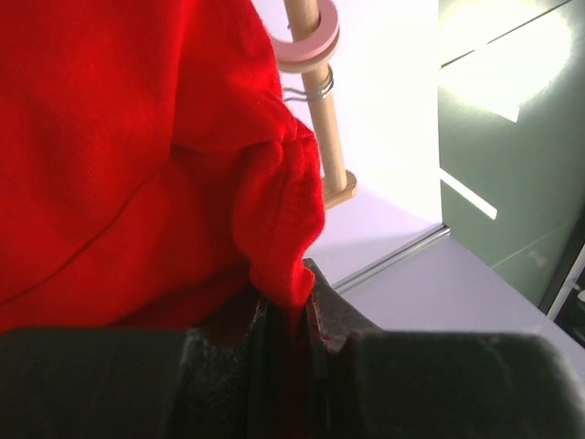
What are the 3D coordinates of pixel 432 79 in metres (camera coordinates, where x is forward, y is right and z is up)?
(0.747, 0.293, 0.309)

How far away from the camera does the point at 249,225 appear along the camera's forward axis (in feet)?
0.355

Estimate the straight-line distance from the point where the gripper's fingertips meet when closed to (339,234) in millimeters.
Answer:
797

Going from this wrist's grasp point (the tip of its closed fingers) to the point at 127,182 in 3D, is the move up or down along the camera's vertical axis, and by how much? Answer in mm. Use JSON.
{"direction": "up", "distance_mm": 33}

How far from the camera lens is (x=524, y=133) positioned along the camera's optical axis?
1.224 meters

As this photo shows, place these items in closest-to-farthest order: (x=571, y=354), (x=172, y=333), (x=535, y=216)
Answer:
(x=172, y=333) < (x=571, y=354) < (x=535, y=216)

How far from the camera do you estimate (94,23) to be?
101 millimetres

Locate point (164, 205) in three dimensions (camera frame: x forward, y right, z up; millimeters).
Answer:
(130, -48, 7)

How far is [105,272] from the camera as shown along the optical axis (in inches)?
4.87

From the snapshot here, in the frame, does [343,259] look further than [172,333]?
Yes

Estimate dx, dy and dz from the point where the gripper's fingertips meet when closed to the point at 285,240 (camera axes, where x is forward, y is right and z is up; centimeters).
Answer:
(-4.7, 0.1, 1.4)

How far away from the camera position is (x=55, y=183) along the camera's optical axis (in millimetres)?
109

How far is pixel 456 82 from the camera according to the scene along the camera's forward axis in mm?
879

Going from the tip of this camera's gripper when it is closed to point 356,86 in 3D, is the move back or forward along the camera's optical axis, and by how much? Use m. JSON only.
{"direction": "forward", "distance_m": 0.534}

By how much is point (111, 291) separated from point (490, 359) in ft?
0.415

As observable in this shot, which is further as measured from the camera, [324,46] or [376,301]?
[376,301]

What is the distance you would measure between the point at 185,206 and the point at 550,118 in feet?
4.833

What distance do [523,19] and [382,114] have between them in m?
0.451

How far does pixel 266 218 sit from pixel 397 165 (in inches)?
32.04

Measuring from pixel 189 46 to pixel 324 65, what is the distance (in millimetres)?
260

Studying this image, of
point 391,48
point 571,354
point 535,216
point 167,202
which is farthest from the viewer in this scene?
point 535,216

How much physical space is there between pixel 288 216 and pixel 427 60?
2.440 ft

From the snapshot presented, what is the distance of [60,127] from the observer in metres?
0.105

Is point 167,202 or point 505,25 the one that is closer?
point 167,202

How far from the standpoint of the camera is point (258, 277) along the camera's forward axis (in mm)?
104

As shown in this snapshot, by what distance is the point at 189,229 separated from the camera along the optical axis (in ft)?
0.438

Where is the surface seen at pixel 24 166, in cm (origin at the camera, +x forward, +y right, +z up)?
(10.5, -8.1, 1.7)
